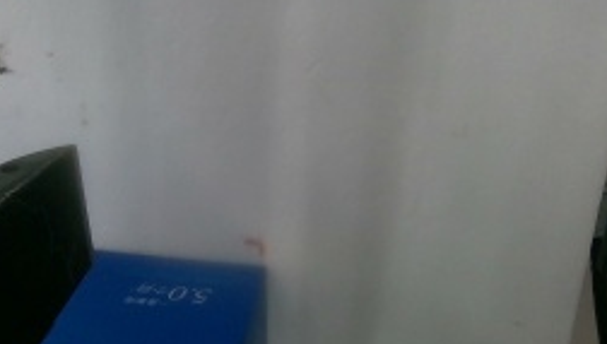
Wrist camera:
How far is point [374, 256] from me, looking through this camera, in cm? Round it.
24 cm
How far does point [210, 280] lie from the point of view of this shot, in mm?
231 mm
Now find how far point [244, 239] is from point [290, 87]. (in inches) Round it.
3 in
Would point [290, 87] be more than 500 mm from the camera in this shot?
No
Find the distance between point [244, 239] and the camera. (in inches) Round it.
10 in
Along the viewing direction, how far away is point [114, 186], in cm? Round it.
24 cm
